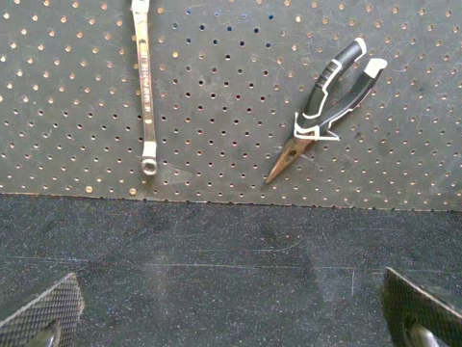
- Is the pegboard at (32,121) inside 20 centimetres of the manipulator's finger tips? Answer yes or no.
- No.
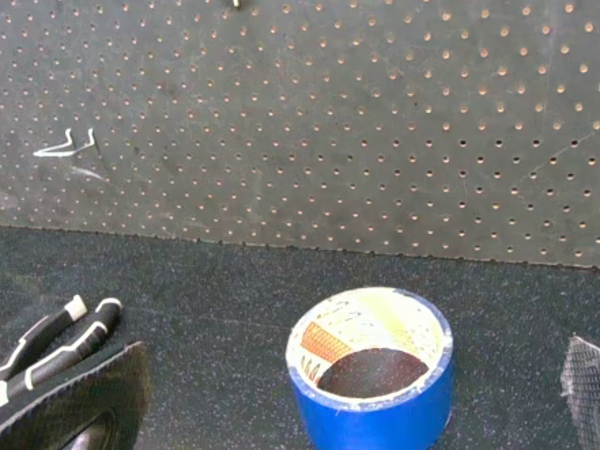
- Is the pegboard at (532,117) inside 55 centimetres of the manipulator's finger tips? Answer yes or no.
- Yes.
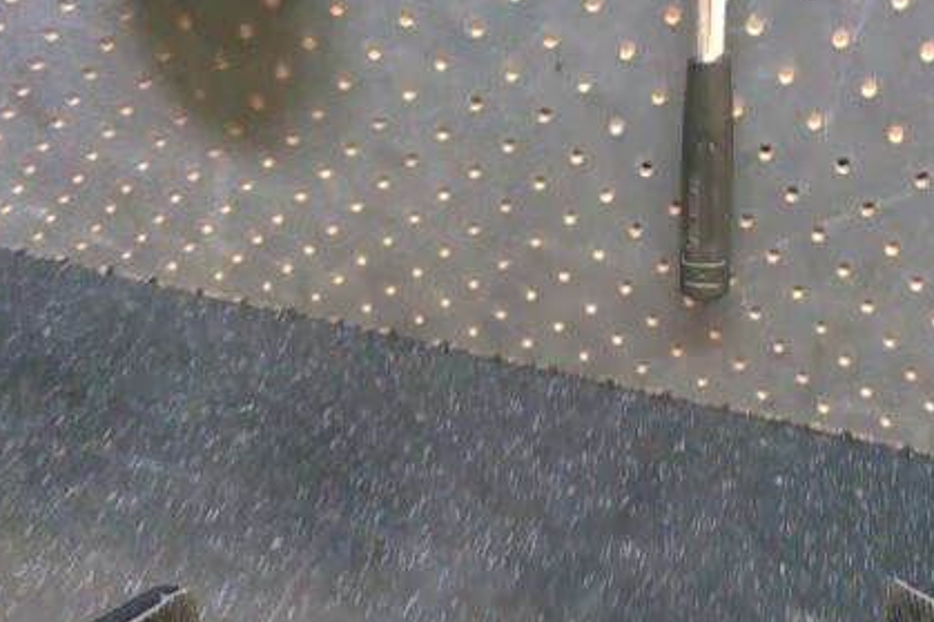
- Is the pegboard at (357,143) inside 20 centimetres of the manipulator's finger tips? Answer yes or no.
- No.
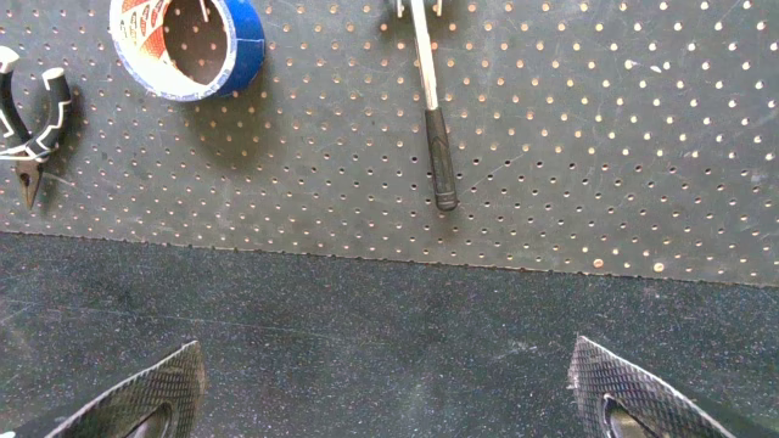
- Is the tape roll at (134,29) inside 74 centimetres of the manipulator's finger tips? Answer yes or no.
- Yes.
